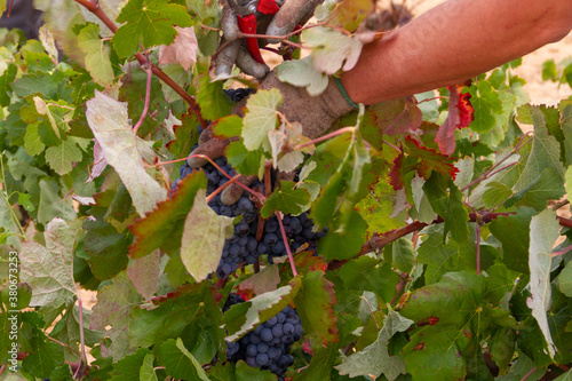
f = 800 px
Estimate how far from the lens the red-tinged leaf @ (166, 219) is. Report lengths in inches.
24.9
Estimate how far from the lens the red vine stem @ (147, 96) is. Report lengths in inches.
28.7
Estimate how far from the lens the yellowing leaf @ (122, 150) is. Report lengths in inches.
26.3
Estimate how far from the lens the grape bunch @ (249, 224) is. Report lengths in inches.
29.6
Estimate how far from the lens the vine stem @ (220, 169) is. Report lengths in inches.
26.6
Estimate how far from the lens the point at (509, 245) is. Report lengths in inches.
30.4
